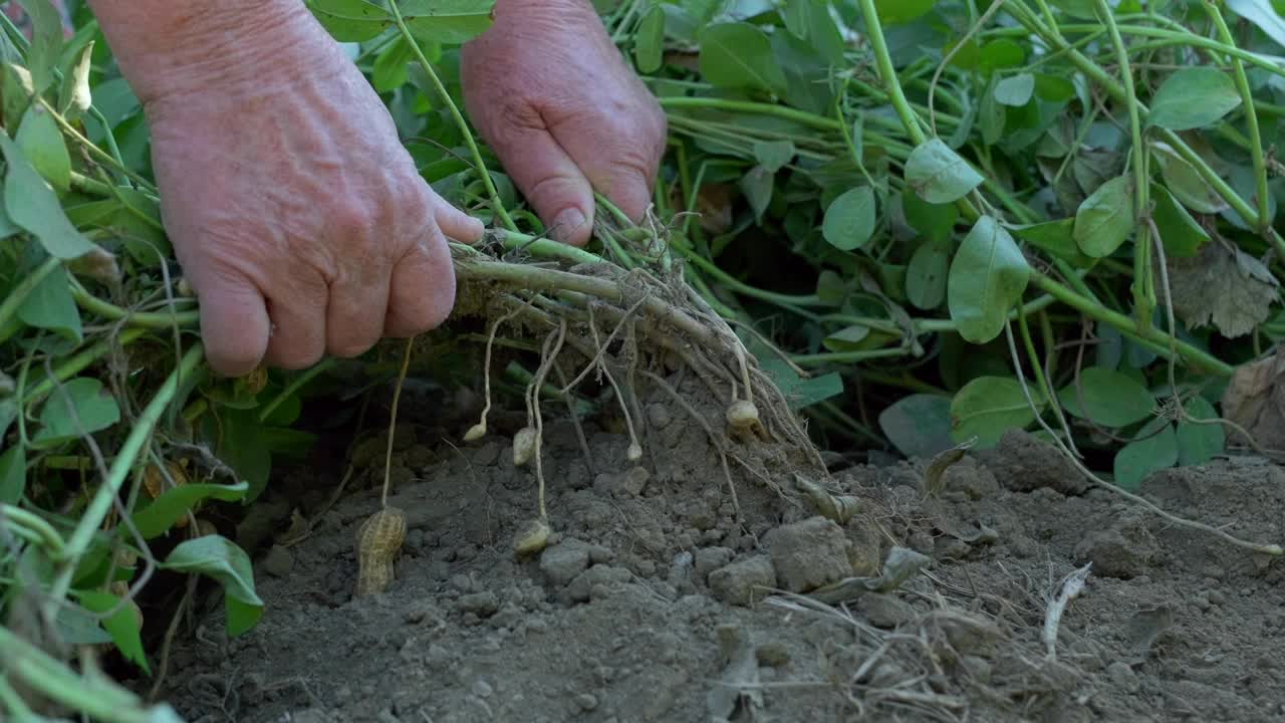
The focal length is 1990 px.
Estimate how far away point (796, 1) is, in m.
0.870
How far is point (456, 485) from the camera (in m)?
0.733
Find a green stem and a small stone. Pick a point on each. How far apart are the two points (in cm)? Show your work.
Green stem: pixel (120, 468), depth ≈ 59.8 cm
Small stone: pixel (808, 553), depth ≈ 64.0 cm
Difference in the image plane ≈ 21.2 cm
Depth difference = 64.0 − 59.8 = 4.2 cm
Total distance = √(difference in the image plane² + depth difference²) = √(21.2² + 4.2²) = 21.6 cm
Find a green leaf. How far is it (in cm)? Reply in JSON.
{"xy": [986, 280], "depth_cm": 75.4}
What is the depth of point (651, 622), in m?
0.625
